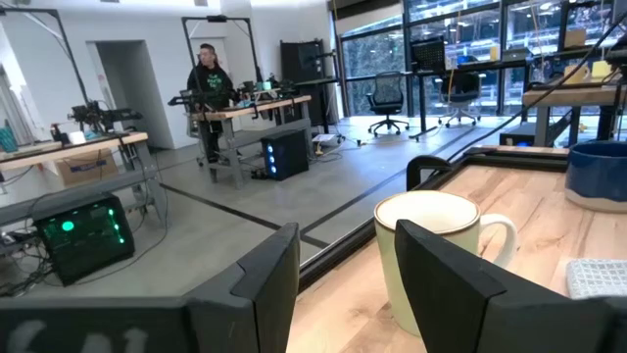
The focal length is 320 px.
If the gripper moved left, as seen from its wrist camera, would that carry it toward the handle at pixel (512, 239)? No.
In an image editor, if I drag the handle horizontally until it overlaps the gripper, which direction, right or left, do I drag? Left.
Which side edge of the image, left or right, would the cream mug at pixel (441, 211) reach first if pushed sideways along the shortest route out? Right.
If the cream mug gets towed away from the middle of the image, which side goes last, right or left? Left.
